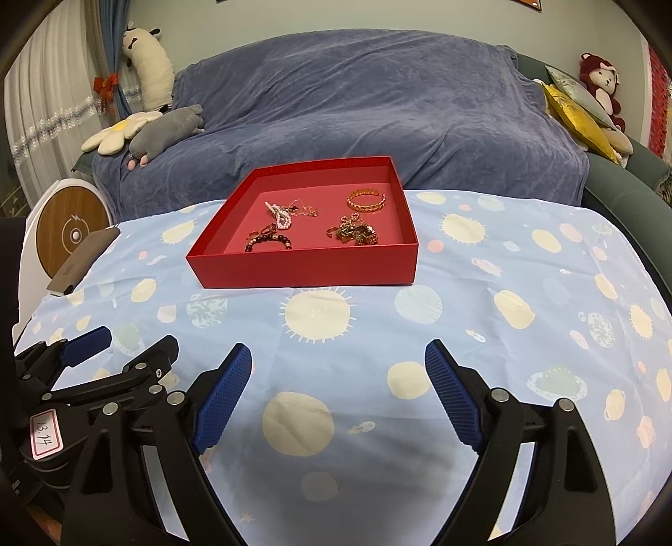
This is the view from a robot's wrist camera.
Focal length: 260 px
Is it the spot at pixel (267, 463) or the spot at pixel (232, 129) that's farther from the camera?
spot at pixel (232, 129)
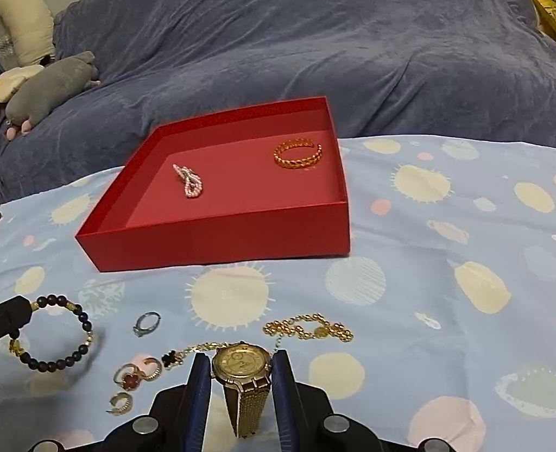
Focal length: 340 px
Is it the spot at pixel (238, 78) or the spot at pixel (62, 292) that's farther from the camera?
spot at pixel (238, 78)
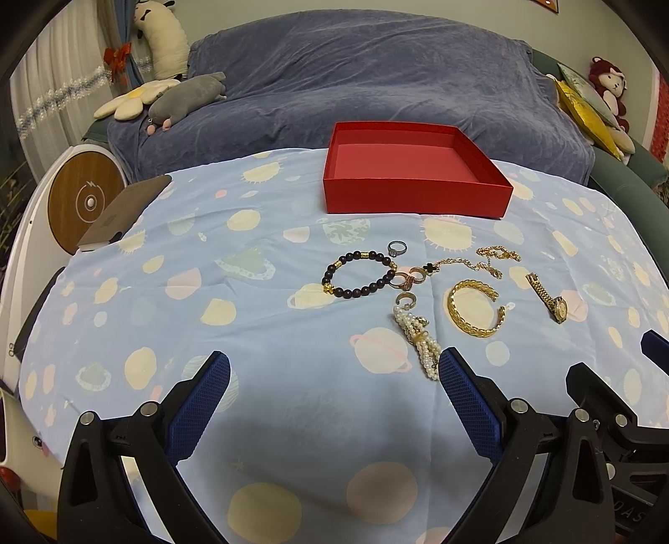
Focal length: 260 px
Is it the spot at pixel (487, 437) or the spot at pixel (302, 404) that's farther from the camera?
spot at pixel (302, 404)
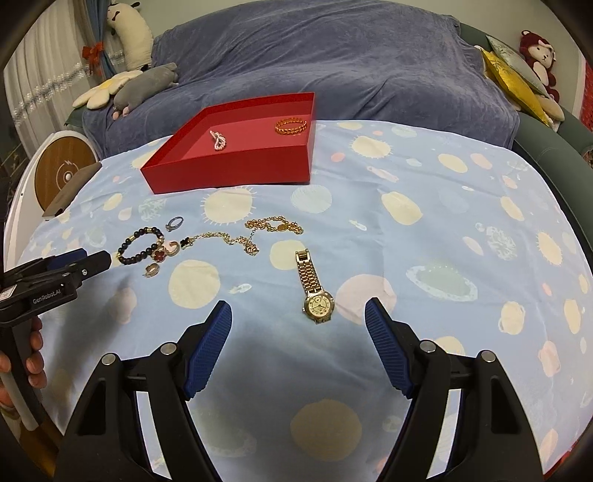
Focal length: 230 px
Is it the spot at pixel (314, 190) or the spot at pixel (331, 106) that's farther from the camera?
spot at pixel (331, 106)
